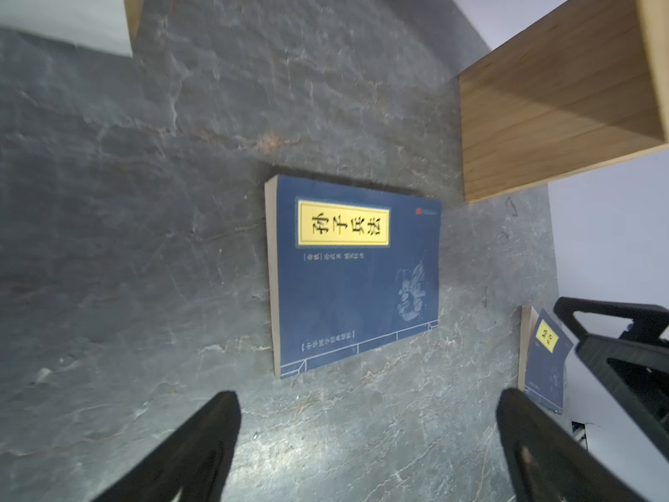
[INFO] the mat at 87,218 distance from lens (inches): 6
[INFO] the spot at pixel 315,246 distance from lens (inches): 9
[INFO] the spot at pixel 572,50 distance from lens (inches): 12
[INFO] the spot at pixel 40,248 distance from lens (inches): 6
